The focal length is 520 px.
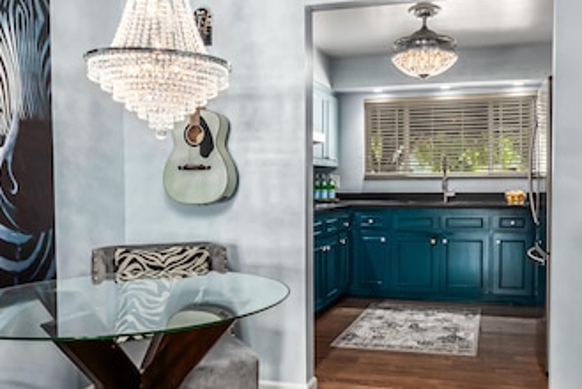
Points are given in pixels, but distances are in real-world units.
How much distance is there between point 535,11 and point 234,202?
2788mm

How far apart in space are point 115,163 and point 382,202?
2.73m

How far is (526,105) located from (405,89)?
123 cm

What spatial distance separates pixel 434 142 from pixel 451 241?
1222mm

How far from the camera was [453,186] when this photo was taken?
17.7ft

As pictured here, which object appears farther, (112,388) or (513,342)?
(513,342)

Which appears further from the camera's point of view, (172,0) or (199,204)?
(199,204)

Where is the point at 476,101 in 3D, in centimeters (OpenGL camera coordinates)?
(194, 97, -525)

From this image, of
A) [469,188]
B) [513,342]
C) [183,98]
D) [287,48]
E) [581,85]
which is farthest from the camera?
[469,188]

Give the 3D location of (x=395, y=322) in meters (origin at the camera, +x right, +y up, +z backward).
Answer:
(0.85, -1.02, -4.22)

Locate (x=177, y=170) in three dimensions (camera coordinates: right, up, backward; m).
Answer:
(-0.62, 0.14, -3.00)

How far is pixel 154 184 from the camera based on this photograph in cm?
314

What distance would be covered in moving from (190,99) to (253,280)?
0.83m

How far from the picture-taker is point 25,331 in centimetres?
161

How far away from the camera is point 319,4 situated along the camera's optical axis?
108 inches

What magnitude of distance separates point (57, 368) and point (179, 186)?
1.06 meters

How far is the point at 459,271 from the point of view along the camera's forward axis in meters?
4.74

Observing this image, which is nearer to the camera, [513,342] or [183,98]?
[183,98]

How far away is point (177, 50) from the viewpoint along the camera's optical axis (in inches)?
67.9

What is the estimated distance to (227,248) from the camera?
2.98m

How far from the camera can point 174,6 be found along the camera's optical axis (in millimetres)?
1912

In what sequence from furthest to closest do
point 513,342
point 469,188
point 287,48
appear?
1. point 469,188
2. point 513,342
3. point 287,48

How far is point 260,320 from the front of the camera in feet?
9.66
